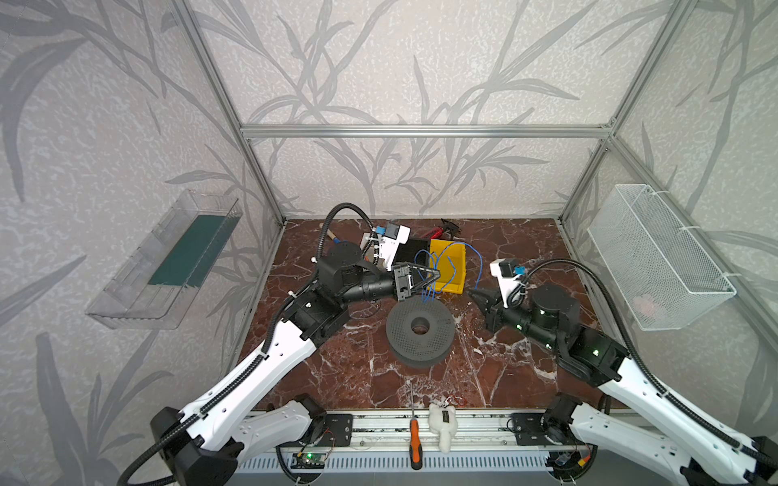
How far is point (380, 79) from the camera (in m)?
0.87
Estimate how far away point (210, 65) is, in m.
0.80
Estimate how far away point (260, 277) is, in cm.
111.2
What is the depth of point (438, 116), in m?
0.96
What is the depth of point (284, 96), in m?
0.90
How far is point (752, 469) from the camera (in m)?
0.39
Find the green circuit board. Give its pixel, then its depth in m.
(308, 460), 0.721 m
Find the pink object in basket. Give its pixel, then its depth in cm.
(642, 303), 74.9 cm
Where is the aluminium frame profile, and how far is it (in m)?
(248, 132), 0.957 m
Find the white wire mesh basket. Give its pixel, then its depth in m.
(669, 275), 0.633 m
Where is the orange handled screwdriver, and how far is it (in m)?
(415, 450), 0.697 m
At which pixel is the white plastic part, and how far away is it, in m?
(443, 420), 0.735 m
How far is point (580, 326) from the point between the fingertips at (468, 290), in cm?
22.7
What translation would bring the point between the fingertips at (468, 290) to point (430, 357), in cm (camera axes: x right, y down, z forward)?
-7.6, 20.3, 13.3
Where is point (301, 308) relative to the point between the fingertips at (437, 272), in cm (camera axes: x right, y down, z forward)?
-23.4, 4.8, -10.7
